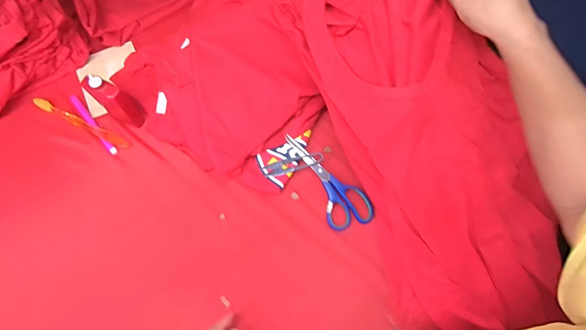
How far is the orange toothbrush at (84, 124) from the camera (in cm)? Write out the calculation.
Opposite edges: (33, 99), (128, 147)
Real size across the line of sight ≈ 17.7 cm
Apparent size = √((128 - 33)² + (147 - 99)²) = 106 px
Focal length ≈ 320 px
Distance from the camera = focal length · real size / apparent size = 320 · 17.7 / 106 = 53.4 cm
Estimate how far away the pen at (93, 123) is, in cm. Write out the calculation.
Opposite edges: (71, 95), (115, 154)
Real size across the line of sight ≈ 12.3 cm
Apparent size = √((115 - 71)² + (154 - 95)²) = 74 px
Distance from the camera = focal length · real size / apparent size = 320 · 12.3 / 74 = 53.2 cm
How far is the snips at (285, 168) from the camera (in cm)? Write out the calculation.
Opposite edges: (264, 170), (323, 157)
Real size across the line of sight ≈ 9.8 cm
Apparent size = √((323 - 264)² + (170 - 157)²) = 60 px
Distance from the camera = focal length · real size / apparent size = 320 · 9.8 / 60 = 52.3 cm
